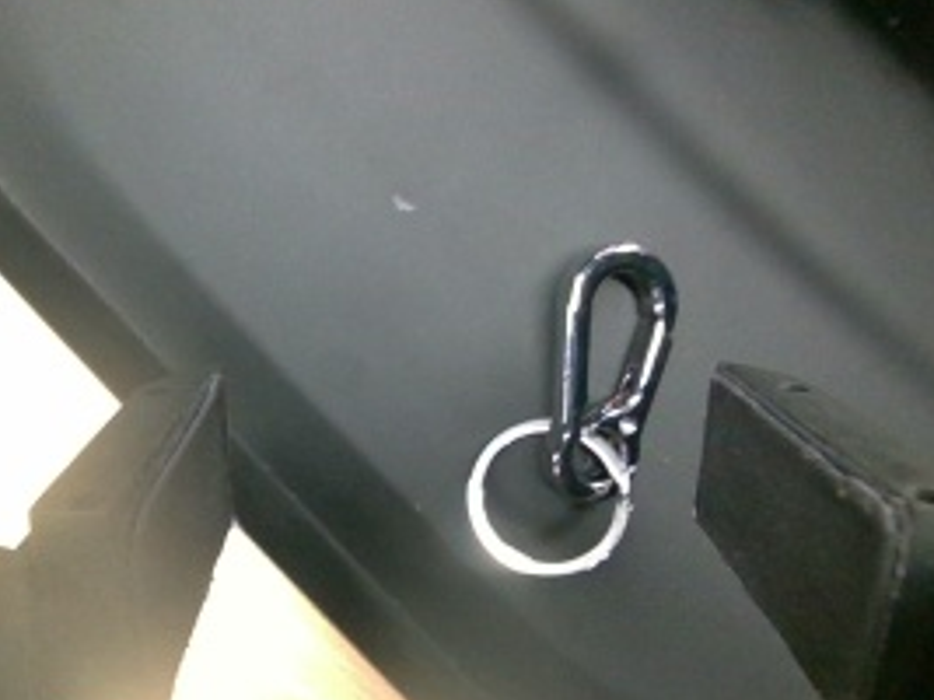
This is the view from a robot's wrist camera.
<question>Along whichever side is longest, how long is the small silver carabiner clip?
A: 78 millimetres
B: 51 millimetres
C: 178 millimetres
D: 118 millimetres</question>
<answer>B</answer>
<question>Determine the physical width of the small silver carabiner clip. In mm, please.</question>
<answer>21 millimetres</answer>
